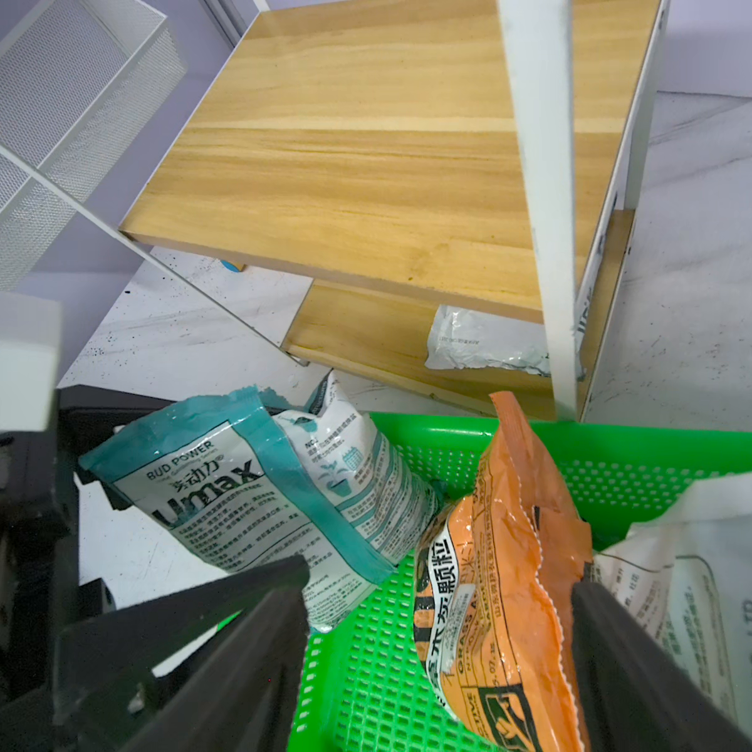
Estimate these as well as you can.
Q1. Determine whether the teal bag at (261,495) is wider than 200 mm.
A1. nope

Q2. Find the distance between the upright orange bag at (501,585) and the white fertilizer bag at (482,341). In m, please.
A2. Best guess: 0.179 m.

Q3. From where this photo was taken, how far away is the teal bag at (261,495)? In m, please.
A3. I'd estimate 0.219 m.

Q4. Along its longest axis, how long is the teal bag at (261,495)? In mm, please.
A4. Looks like 163 mm.

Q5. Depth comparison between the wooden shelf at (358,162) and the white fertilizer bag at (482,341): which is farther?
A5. The white fertilizer bag, I'd say.

